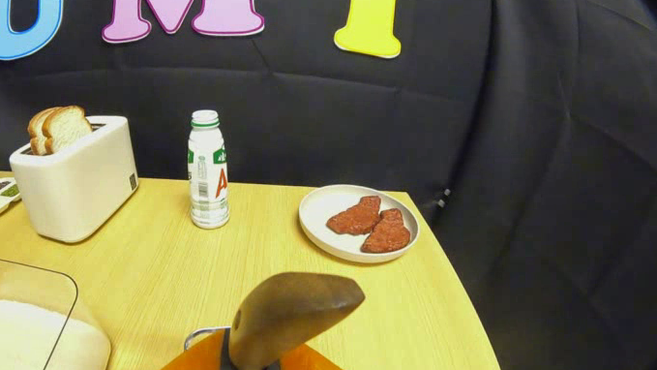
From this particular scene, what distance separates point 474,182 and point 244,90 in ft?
2.14

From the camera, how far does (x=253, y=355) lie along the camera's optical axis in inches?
3.61

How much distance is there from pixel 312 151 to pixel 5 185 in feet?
2.43

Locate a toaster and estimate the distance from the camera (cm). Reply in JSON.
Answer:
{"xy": [77, 177], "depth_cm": 33.3}

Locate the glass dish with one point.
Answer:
(1, 332)

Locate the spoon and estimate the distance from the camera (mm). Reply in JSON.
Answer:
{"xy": [290, 308], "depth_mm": 73}

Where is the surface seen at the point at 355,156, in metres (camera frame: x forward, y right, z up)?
(0.757, 0.069, 0.079)

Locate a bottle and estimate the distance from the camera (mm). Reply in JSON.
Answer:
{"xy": [208, 172], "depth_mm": 414}

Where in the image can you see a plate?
(324, 236)

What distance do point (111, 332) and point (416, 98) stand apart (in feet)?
2.57

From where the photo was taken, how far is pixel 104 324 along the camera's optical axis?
0.815 feet

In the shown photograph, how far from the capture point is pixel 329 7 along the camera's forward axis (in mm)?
562

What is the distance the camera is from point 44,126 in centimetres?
28.8

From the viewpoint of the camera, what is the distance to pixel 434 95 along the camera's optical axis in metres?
0.72

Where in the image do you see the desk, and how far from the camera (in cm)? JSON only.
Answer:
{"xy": [169, 274], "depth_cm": 35.3}

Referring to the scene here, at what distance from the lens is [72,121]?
0.34 metres

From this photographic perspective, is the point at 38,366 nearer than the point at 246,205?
Yes

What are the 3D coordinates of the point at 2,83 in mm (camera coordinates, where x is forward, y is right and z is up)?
(395, -781, 318)

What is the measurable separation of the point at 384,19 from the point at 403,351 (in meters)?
0.69

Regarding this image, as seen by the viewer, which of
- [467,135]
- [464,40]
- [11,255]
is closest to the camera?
[11,255]

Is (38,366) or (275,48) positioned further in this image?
(275,48)

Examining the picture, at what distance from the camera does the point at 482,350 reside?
299mm

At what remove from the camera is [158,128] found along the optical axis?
60.8 cm
